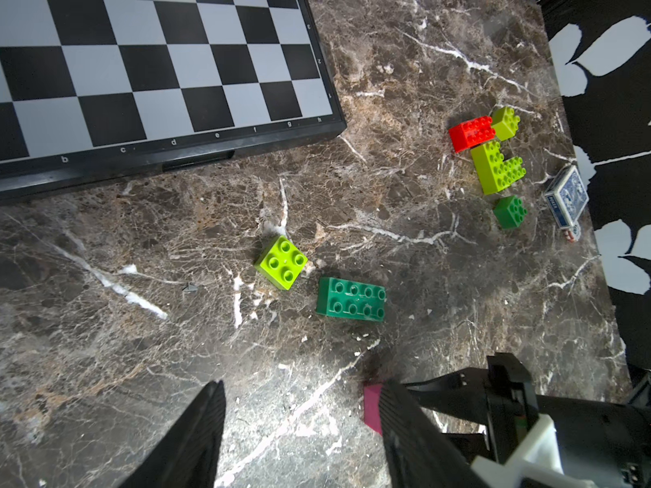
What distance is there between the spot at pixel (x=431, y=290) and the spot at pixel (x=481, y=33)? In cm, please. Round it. 41
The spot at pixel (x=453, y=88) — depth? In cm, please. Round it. 41
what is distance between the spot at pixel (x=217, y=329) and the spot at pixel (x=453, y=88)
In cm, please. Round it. 43
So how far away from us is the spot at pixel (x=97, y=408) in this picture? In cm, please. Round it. 17
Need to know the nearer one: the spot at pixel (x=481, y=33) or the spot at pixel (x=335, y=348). spot at pixel (x=335, y=348)
